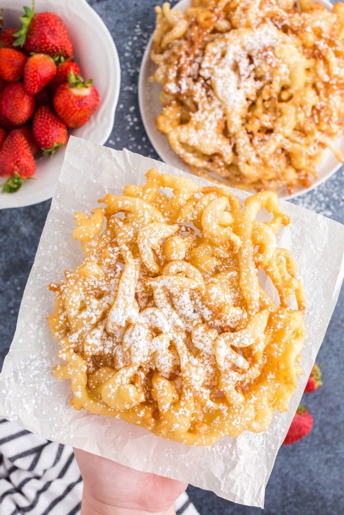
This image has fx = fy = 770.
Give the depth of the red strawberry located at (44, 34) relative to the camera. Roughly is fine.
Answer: Depth: 57 centimetres.
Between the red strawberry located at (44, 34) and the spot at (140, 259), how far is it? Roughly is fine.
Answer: It's about 21 centimetres.
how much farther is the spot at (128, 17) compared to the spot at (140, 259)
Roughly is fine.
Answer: Around 18 centimetres, I think.
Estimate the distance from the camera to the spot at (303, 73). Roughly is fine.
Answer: About 59 centimetres.
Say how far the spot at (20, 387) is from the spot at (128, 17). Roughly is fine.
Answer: It comes to 34 centimetres.
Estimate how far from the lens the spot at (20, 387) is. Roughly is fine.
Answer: Close to 51 centimetres.
